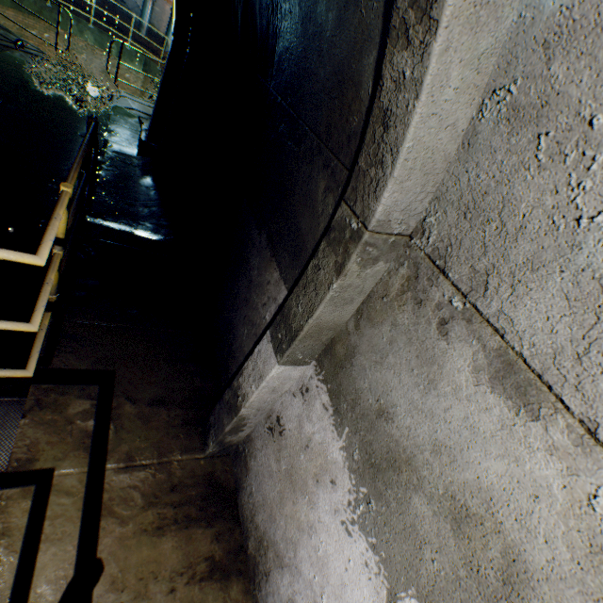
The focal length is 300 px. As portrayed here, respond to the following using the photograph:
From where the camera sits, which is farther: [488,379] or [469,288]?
[469,288]

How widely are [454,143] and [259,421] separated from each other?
2.05 metres

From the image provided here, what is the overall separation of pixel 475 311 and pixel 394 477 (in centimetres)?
77

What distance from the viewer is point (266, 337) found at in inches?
75.2

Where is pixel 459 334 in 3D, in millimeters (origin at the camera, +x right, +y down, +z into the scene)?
(565, 120, 1079)

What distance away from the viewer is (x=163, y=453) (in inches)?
89.0

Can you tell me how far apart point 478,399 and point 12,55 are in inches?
454

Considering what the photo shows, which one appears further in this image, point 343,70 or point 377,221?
point 343,70

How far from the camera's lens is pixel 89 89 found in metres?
14.7

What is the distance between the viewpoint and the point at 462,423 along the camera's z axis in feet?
3.44

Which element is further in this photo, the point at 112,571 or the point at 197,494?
the point at 197,494

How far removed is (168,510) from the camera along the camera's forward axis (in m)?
2.04

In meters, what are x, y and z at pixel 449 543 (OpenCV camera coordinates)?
(0.51, 0.84, 1.04)

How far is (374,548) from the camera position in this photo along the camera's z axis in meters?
1.29

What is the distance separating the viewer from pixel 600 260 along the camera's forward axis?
0.72 m

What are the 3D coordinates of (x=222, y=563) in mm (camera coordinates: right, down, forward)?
(-520, 1735, 1993)

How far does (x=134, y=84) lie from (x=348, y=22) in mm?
18422

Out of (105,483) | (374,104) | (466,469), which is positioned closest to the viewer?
(466,469)

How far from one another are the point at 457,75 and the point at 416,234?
0.54 meters

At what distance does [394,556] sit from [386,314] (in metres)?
0.98

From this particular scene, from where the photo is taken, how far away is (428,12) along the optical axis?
0.81 m

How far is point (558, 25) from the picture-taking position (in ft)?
2.36

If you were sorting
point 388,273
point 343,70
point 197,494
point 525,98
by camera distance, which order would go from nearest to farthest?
point 525,98
point 388,273
point 343,70
point 197,494
